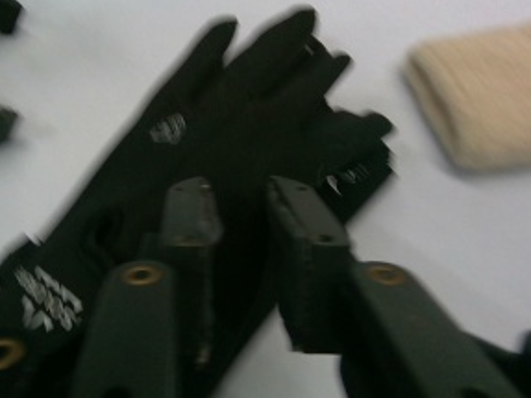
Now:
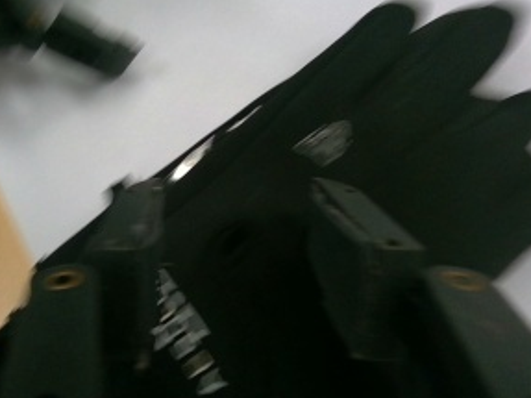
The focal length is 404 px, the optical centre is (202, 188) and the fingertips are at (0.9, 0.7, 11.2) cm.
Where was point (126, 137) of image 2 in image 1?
[19, 200]
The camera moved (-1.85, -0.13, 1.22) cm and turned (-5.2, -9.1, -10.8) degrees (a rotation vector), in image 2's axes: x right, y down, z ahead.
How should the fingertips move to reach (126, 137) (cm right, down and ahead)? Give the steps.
Match in image 1: (19, 200)
Lens distortion: small
Corrected for the turn = (19, 200) rotated by (5.2, 9.1, 10.8) degrees = (95, 137)
Disparity in x = 95 - 126 = -31 px
Pixels from centre = 95 - 202 = -107 px
Depth = (focal length * move right - pixels from centre * move ahead) / disparity = (404 * (-1.85) - (-107) * 1.22) / (-31) = (-747.4 - (-130.54)) / (-31) = -616.86 / (-31) = 19.9 cm
Right of the camera = (x - centre x) * depth / focal length = (126 - 202) * 19.9 / 404 = -3.7 cm
Down from the camera = (y - centre y) * depth / focal length = (137 - 188) * 19.9 / 404 = -2.5 cm
Offset = (right, down, depth) - fingertips = (-3.7, -2.5, 19.9) - (0.9, 0.7, 11.2) = (-4.6, -3.2, 8.7) cm
Between the fingers? no
